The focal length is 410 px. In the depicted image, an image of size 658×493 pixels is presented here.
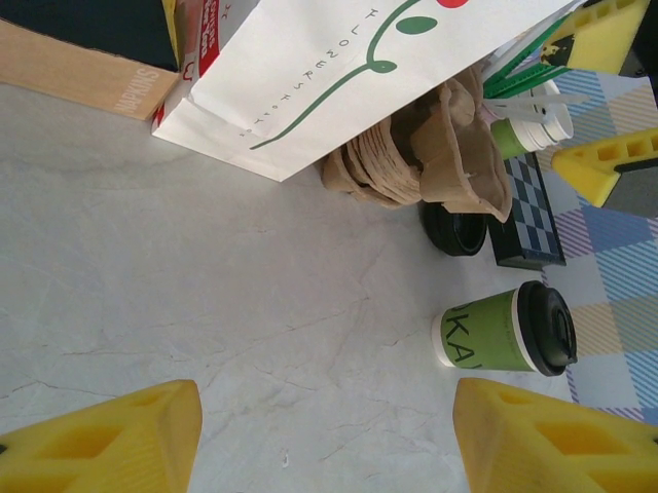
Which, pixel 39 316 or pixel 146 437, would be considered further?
pixel 39 316

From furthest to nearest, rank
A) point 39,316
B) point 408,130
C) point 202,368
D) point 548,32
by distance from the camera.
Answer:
point 548,32, point 408,130, point 202,368, point 39,316

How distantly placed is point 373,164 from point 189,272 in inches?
6.47

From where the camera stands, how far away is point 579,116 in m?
0.76

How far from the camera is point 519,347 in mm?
358

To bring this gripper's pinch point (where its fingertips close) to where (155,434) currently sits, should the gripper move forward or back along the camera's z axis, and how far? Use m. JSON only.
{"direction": "back", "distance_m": 0.022}

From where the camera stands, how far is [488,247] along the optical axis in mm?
599

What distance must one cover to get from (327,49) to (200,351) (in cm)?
19.6

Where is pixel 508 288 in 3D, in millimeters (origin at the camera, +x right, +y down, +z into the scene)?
(280, 61, 607)

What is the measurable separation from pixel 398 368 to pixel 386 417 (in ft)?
0.16

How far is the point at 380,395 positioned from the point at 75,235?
10.73 inches

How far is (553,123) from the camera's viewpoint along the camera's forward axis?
1.633 feet

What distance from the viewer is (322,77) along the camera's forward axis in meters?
0.23

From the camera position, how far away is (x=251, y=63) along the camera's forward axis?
0.22 m

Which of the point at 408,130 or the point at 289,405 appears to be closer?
the point at 289,405

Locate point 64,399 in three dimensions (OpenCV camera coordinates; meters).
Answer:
(-0.133, 0.078, 0.205)

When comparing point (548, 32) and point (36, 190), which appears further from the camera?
point (548, 32)

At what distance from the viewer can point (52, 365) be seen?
0.21 metres

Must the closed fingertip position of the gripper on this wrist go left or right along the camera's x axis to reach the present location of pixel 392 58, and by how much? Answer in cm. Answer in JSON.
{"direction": "right", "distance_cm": 3.6}

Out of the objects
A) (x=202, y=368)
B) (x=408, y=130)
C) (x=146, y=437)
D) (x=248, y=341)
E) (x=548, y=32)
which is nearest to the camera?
(x=146, y=437)

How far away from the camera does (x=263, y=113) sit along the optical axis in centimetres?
25.2

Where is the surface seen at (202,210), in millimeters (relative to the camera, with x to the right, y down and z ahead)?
(-87, -27, 289)

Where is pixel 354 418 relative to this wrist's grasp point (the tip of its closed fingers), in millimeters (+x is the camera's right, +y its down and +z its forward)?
(25, 106, 240)

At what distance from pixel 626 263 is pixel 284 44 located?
73.6 centimetres

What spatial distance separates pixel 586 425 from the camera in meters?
0.07

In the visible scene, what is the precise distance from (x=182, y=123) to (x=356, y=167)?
5.46 inches

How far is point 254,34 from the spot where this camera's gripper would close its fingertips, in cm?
18.2
